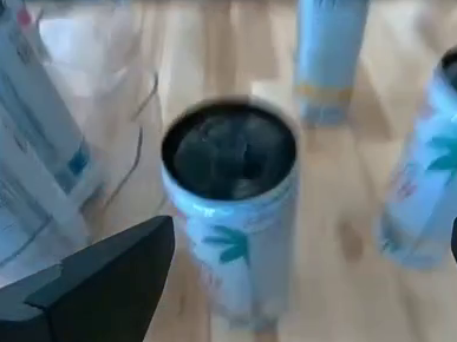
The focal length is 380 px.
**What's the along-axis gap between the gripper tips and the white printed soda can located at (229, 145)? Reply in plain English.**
The white printed soda can located at (229, 145) is 4.9 centimetres ahead.

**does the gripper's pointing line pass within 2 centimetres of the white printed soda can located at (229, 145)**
No

